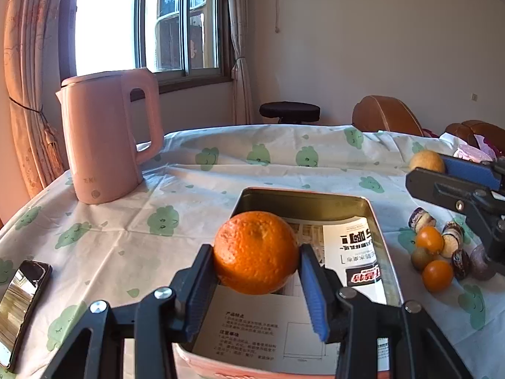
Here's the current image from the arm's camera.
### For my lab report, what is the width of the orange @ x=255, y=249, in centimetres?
4.1

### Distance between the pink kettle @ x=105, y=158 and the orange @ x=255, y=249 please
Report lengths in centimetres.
32.3

